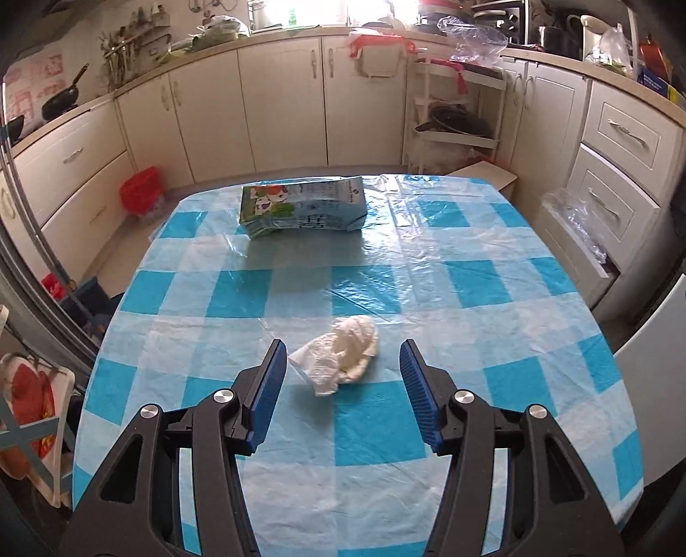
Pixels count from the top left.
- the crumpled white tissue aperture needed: 37 millimeters
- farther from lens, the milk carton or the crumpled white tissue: the milk carton
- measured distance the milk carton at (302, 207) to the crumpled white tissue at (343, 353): 141 millimeters
